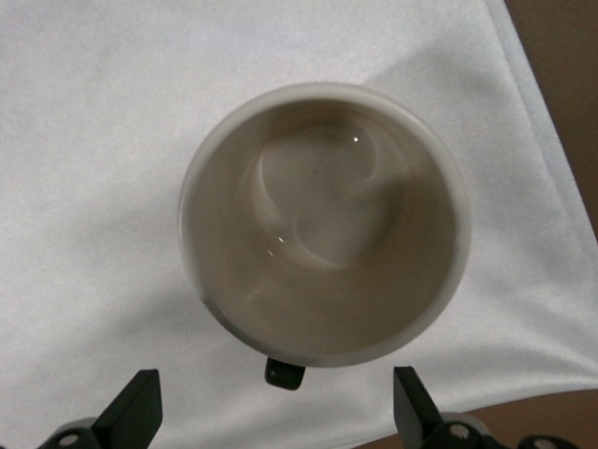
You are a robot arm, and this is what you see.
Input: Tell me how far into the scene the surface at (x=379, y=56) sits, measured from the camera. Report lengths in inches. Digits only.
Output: 7.4
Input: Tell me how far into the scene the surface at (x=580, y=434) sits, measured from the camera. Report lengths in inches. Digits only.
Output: 8.8
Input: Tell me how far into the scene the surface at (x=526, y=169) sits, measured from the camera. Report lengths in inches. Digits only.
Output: 7.4
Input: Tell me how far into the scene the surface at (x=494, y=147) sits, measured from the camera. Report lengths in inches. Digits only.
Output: 7.4
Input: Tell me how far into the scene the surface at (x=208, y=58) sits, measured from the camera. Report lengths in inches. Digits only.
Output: 7.8
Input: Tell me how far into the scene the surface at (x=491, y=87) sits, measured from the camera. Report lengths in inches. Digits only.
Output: 7.2
